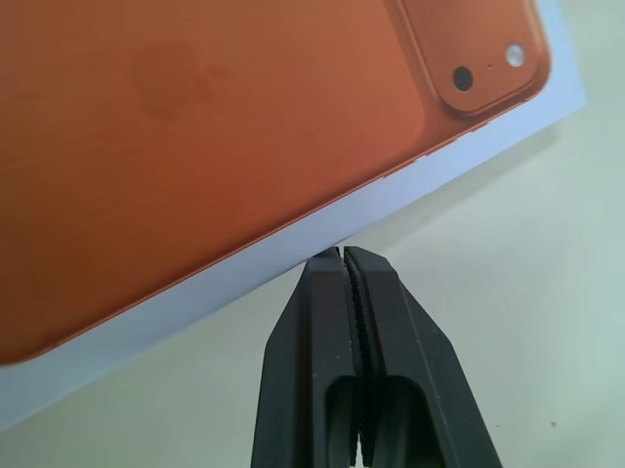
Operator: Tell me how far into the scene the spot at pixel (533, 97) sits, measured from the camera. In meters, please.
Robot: 0.108 m.
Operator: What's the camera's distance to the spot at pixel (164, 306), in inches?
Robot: 3.3 in.
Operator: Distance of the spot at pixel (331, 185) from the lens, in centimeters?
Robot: 10.3 cm.
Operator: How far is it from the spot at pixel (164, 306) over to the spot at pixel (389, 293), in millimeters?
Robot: 49 mm.
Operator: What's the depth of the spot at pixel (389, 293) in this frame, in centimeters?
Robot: 7.3 cm.
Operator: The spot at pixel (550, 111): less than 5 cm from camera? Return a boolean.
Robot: False
